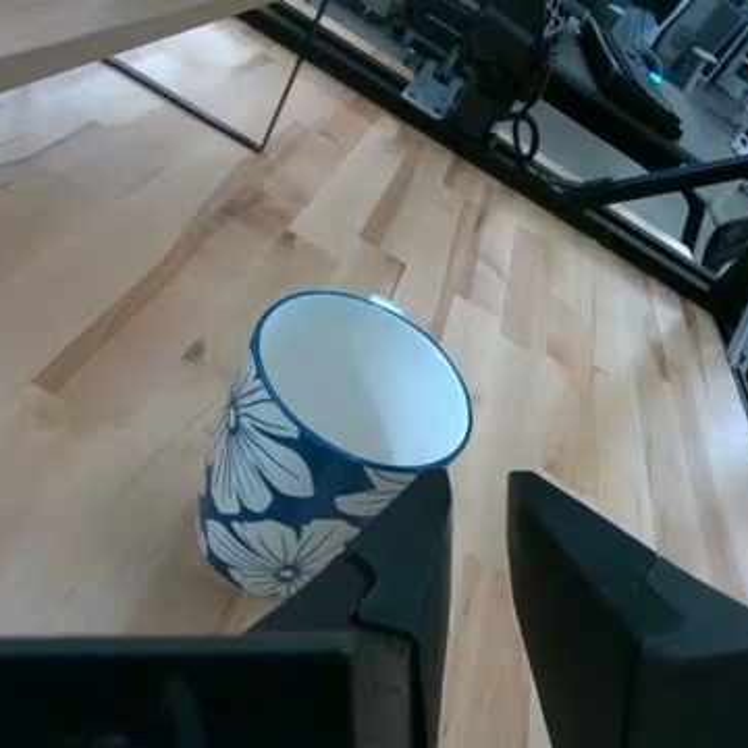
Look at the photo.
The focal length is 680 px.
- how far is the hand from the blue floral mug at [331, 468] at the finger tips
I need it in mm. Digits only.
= 109
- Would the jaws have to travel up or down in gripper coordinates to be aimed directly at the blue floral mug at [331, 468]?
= down
